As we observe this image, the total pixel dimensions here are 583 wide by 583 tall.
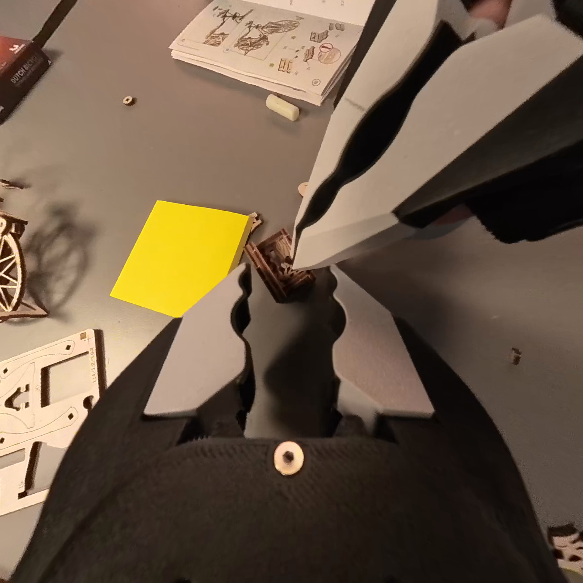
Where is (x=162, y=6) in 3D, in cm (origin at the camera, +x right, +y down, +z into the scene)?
(-13.9, -30.8, 26.4)

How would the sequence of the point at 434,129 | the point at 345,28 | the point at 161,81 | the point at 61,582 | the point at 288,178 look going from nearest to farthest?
the point at 61,582, the point at 434,129, the point at 288,178, the point at 345,28, the point at 161,81

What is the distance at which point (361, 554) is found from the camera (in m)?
0.039

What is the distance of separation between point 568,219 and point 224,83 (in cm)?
26.1

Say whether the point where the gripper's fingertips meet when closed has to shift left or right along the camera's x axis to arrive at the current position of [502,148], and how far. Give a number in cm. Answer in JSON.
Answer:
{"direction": "right", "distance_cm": 4.3}

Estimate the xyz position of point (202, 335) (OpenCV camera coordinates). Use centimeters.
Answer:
(-3.1, 1.5, 8.5)

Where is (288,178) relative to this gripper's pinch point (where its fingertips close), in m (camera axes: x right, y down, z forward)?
(-0.003, -0.068, 0.026)

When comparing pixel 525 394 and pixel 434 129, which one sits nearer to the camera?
pixel 434 129

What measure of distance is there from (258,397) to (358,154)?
0.426ft

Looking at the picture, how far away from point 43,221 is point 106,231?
0.063 m

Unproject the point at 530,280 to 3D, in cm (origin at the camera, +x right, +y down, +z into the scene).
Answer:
(13.2, -0.6, 13.5)

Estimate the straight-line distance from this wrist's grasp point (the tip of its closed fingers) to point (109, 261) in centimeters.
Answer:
13.9

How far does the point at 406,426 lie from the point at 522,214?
0.062 meters

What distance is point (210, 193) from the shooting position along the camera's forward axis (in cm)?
18.5

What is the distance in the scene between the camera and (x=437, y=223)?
0.318ft

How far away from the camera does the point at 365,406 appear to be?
6.5 centimetres

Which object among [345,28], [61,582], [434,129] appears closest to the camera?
[61,582]

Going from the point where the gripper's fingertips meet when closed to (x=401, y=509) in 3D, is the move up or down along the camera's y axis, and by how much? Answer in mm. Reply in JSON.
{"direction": "down", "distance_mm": 54}

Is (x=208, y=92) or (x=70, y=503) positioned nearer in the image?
(x=70, y=503)

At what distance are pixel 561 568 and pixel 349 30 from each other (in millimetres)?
349

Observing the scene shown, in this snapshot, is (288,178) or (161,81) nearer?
(288,178)

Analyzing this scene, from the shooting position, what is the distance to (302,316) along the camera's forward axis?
5.87 inches

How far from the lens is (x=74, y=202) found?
0.667 feet

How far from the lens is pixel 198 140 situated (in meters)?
0.202

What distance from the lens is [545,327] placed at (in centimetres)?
12.8

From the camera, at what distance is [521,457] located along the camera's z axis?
4.51 inches

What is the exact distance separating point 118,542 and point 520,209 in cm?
11.0
